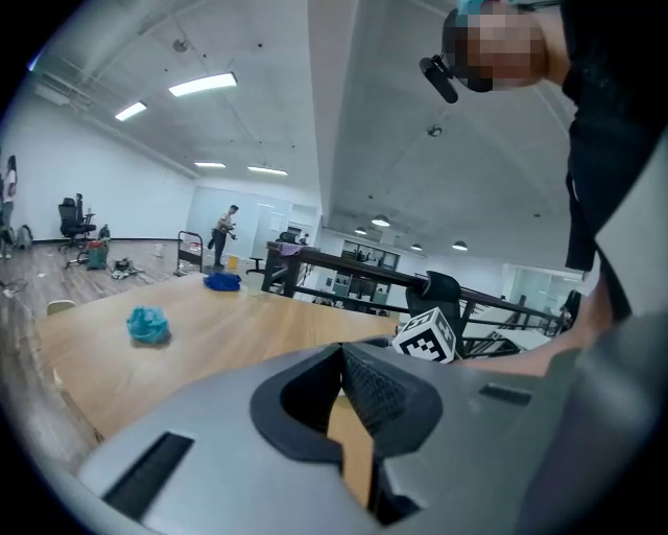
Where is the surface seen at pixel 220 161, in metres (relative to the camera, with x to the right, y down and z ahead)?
(-4.309, -4.006, 4.566)

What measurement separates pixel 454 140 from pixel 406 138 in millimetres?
896

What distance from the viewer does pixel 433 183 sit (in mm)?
3383

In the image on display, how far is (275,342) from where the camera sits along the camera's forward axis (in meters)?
0.427

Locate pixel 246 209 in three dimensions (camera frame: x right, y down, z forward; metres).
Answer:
(-3.084, -2.025, 4.983)

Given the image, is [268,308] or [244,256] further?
[244,256]

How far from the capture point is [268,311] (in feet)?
1.983

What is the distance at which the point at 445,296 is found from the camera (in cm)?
81.7

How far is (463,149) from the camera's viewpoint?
6.705 ft

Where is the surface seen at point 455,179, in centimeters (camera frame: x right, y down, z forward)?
(285.7, -206.9, 290.1)

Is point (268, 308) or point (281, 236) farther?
point (281, 236)

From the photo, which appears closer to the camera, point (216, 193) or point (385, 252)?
point (216, 193)

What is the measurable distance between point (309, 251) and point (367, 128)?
3.086 m

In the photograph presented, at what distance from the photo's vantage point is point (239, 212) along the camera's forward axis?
4.954m

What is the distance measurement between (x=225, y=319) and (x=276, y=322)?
17.5 centimetres

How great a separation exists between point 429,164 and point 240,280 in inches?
159.68

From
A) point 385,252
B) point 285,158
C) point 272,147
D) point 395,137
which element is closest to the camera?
point 395,137

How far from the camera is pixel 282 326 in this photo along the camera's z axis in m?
0.527

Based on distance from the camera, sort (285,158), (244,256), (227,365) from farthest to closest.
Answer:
(244,256)
(285,158)
(227,365)

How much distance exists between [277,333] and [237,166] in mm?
6663

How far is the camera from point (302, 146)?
368.5cm

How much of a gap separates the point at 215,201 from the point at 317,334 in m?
6.608

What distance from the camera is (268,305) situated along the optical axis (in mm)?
659
